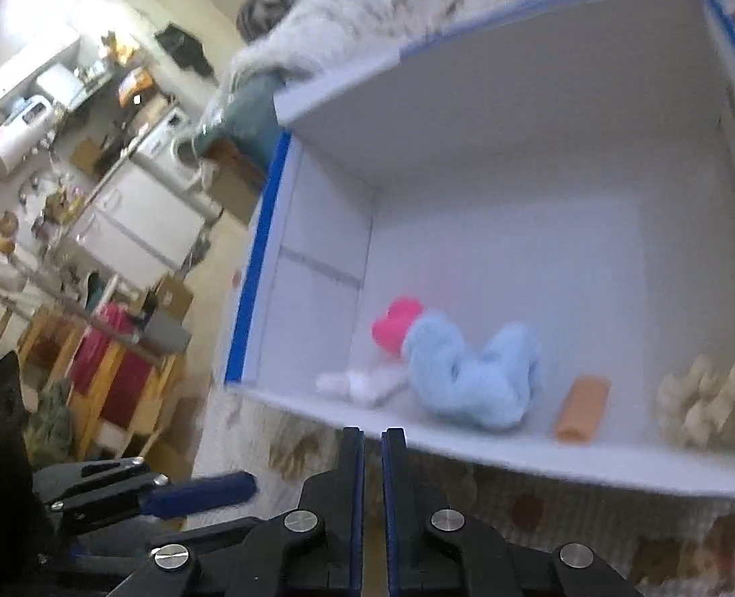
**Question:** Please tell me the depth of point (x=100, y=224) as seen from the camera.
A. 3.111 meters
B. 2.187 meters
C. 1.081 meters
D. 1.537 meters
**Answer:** B. 2.187 meters

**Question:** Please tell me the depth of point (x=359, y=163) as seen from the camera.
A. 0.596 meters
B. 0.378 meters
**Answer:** B. 0.378 meters

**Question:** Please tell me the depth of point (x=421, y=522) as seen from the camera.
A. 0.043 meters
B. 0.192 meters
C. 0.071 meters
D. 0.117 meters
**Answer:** C. 0.071 meters

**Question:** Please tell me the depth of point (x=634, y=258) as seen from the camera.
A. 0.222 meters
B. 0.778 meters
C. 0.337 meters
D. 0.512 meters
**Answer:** A. 0.222 meters

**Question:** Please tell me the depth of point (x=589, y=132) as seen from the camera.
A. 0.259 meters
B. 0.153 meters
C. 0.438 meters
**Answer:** A. 0.259 meters

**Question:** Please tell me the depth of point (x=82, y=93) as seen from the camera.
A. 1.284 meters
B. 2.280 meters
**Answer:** B. 2.280 meters

